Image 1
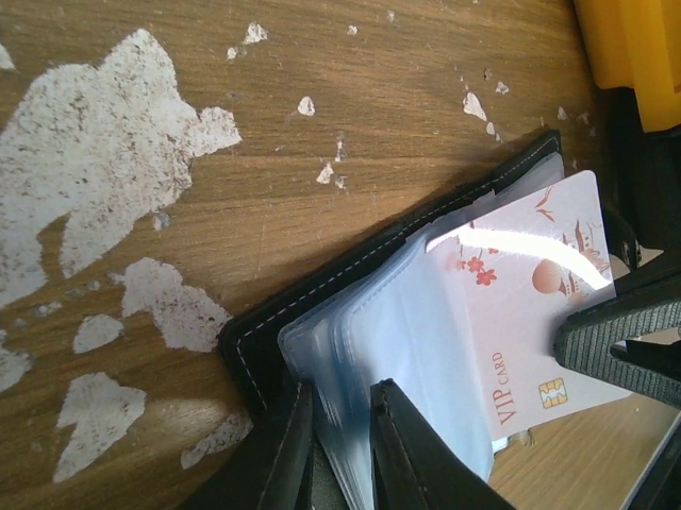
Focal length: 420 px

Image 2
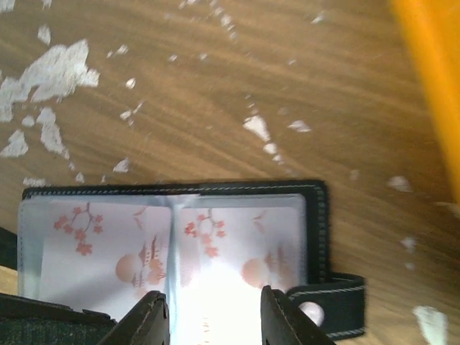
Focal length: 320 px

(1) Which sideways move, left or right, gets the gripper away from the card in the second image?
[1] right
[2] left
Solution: [1] right
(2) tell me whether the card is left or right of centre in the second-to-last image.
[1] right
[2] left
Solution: [1] right
